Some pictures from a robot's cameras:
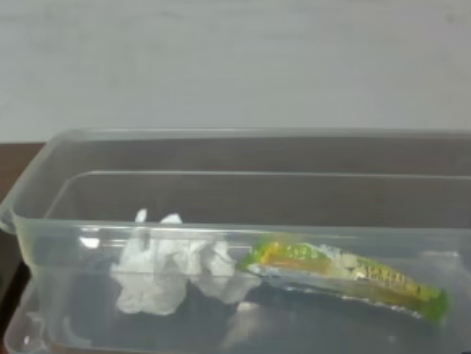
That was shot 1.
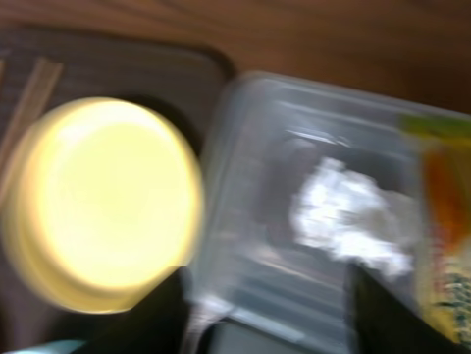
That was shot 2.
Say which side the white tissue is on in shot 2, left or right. Right
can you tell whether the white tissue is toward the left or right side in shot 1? Left
